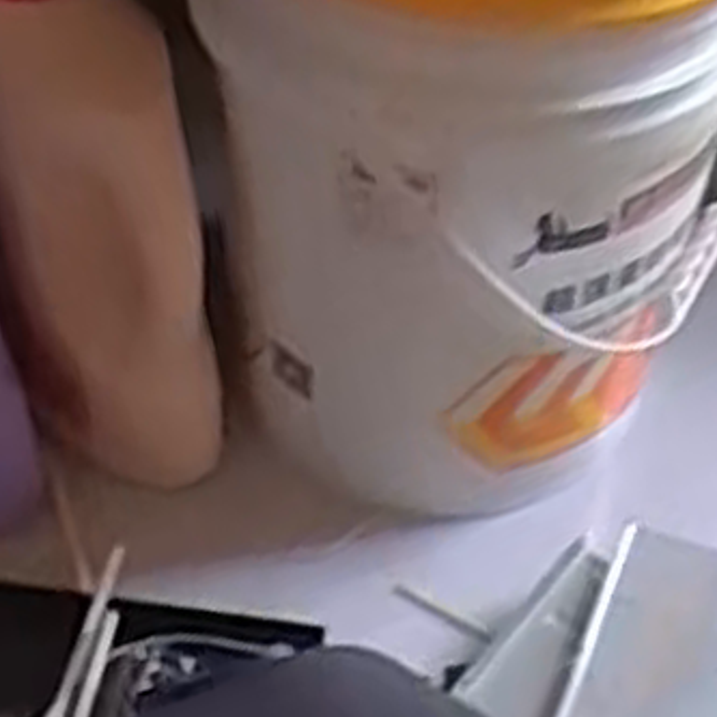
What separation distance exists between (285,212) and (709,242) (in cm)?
24.1

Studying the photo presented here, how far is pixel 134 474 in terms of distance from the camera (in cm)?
99.3

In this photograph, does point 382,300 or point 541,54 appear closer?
point 541,54

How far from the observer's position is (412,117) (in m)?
0.76

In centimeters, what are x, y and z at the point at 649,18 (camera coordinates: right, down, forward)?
(12.5, -14.7, 70.4)

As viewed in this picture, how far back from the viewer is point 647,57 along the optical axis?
2.379 ft

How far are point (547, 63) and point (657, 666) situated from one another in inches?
13.77

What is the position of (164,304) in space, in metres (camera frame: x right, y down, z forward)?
(-0.105, -0.030, 0.915)

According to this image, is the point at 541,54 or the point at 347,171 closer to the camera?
the point at 541,54

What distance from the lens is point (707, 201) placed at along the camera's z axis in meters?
0.91

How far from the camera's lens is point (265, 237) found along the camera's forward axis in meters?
0.89

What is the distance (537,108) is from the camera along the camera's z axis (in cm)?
73.4

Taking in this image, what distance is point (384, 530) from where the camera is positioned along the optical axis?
3.300 feet

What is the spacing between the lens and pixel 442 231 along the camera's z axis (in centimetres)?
79.9

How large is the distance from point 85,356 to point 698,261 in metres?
0.34

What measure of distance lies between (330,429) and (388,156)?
23.0cm

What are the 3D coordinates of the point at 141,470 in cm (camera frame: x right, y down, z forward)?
(-12.7, 6.5, 99.1)

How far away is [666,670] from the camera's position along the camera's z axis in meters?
0.89

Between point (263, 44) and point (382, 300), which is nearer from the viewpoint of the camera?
point (263, 44)

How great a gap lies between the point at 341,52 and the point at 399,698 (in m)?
0.35

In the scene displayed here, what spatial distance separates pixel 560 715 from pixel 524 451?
0.16 metres
